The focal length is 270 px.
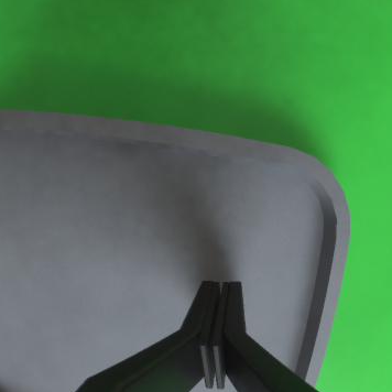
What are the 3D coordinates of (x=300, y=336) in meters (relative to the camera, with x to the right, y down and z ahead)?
(0.040, 0.058, 0.095)

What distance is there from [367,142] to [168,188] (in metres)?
0.085

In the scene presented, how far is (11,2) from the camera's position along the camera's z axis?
9.3cm

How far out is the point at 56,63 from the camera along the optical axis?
0.094 meters

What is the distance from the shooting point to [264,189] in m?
0.094

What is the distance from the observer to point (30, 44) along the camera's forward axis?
0.094 meters

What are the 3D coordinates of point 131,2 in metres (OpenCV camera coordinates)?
(-0.032, -0.082, 0.095)

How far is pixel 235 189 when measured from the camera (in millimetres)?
94

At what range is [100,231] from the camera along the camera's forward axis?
9.2cm

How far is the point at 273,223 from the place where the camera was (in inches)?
3.71

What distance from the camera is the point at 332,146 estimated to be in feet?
0.322

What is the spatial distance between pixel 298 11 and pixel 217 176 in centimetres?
8.6

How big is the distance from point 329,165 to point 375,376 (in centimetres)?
11.8

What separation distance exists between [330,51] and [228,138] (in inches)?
2.69
